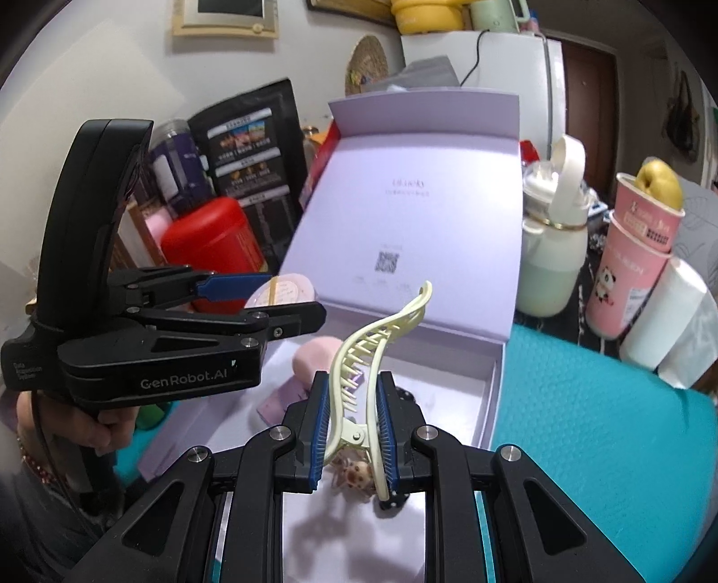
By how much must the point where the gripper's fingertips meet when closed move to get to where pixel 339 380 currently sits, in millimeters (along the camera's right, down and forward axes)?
(-7, -6, -18)

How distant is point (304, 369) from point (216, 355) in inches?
4.91

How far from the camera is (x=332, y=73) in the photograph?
1.701ft

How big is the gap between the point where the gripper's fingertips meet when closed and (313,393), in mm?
36

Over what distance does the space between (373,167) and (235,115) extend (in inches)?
7.15

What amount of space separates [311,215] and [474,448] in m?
0.27

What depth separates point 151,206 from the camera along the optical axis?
0.26 m

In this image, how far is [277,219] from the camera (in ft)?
1.06

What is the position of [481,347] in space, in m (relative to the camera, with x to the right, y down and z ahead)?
(0.098, 0.031, 0.194)

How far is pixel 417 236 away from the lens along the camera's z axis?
9.02 inches

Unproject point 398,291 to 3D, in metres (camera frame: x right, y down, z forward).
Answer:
(0.036, -0.012, 0.221)

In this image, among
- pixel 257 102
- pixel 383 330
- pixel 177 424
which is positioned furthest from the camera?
pixel 257 102

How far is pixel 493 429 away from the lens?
0.452 ft

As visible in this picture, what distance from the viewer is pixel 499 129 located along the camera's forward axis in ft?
0.72

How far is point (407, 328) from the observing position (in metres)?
0.14

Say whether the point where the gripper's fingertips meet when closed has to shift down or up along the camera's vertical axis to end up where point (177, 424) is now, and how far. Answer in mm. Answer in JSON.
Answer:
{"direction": "down", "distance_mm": 62}

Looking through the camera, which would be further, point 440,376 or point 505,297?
point 440,376

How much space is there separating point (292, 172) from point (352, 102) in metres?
0.11

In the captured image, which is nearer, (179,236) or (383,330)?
(383,330)

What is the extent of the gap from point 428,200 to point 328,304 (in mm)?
133

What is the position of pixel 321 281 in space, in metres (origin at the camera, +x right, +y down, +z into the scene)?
(-0.029, -0.022, 0.252)

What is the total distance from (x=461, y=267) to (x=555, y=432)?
0.16m

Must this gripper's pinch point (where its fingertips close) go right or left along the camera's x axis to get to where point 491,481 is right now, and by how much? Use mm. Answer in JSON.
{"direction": "right", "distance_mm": 38}

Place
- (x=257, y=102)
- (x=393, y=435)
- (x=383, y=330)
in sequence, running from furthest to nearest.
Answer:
(x=257, y=102) > (x=383, y=330) > (x=393, y=435)

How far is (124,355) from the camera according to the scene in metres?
0.07

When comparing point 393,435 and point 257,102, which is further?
point 257,102

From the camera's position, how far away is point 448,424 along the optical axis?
0.20 metres
